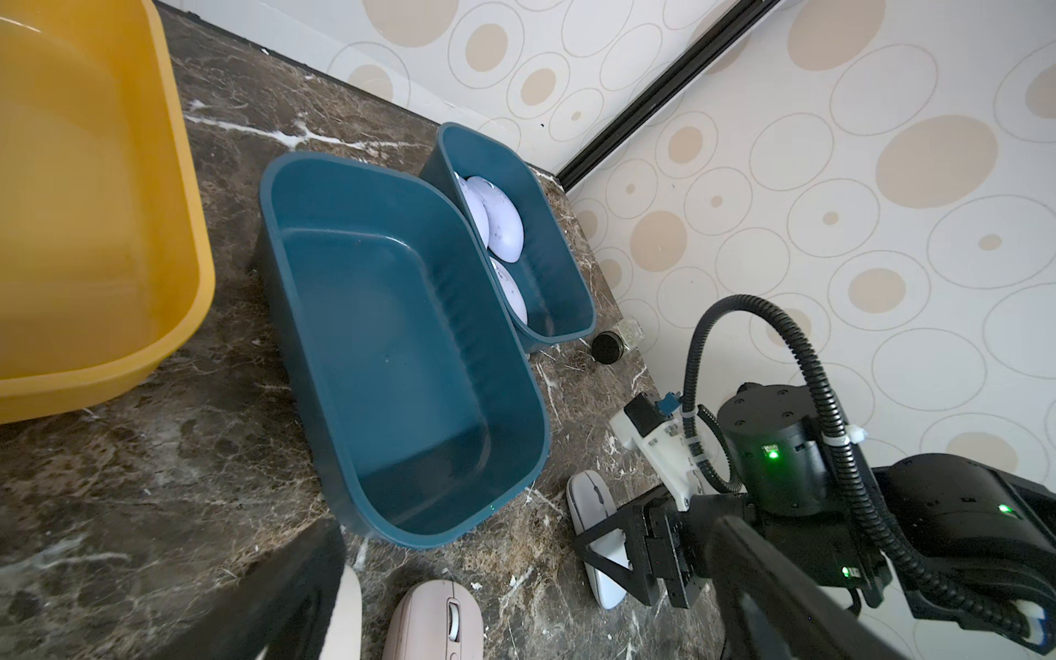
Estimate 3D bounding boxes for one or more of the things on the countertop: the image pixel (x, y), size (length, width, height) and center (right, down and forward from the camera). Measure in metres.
1. blue plastic bin: [422, 410], [0.245, 0.165, 0.068], [-0.091, 0.008, 0.269] m

